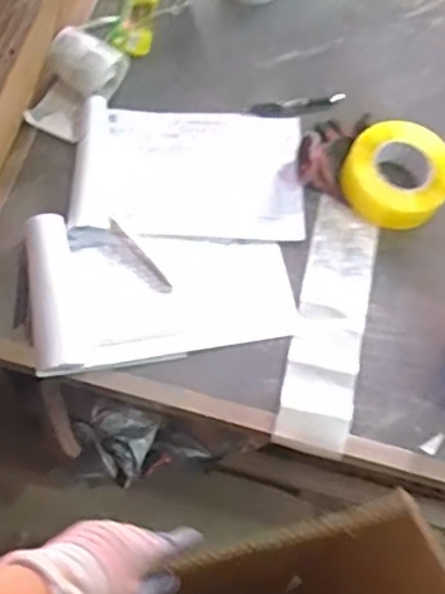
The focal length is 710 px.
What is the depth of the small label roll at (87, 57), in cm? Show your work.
Opposite edges: (51, 43), (117, 86)
Physical size ~ 10.7 cm
Size in the image = sqrt((117 - 51)**2 + (86 - 43)**2) = 79 px
Depth = focal length * physical size / size in the image = 710 * 10.7 / 79 = 96.2 cm
